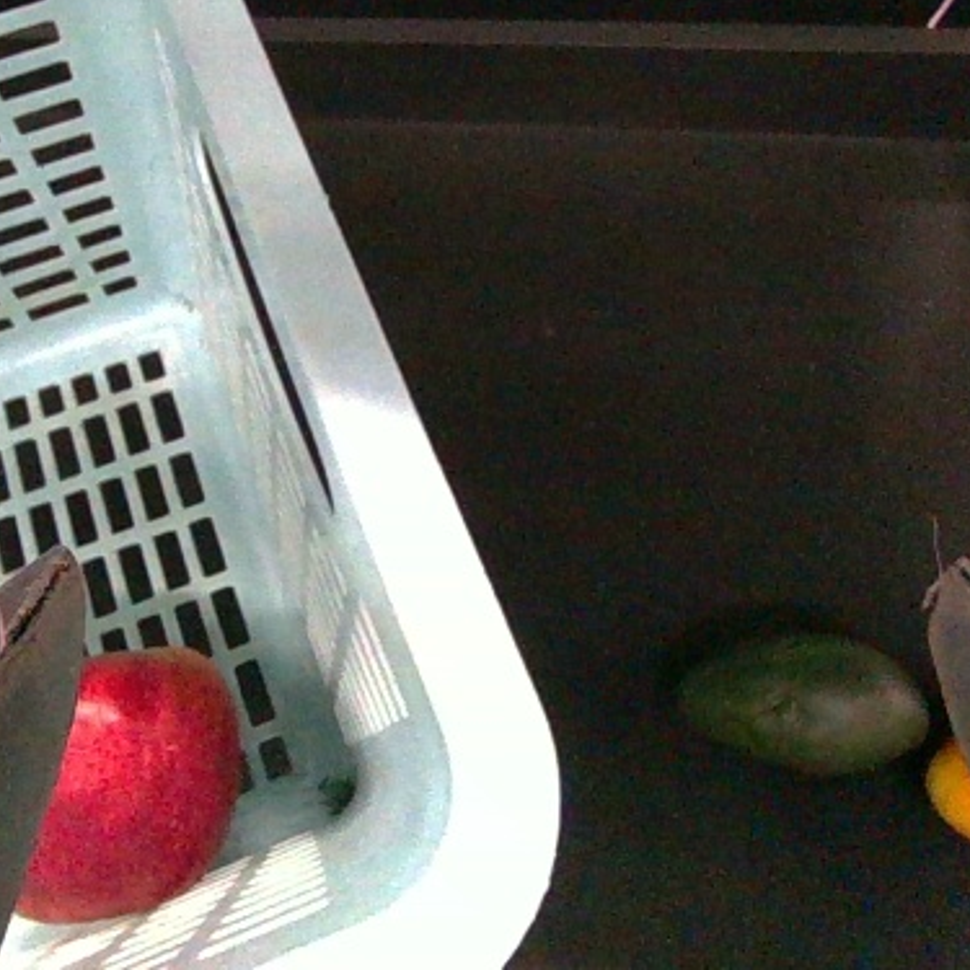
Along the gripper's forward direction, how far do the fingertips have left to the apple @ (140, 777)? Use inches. Roughly 4 in.
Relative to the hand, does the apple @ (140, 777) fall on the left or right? Left for the apple @ (140, 777).
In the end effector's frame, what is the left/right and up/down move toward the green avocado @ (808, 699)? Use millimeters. The gripper should go 152 mm right and 265 mm down.
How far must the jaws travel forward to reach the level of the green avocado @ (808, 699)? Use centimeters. Around 22 cm forward.
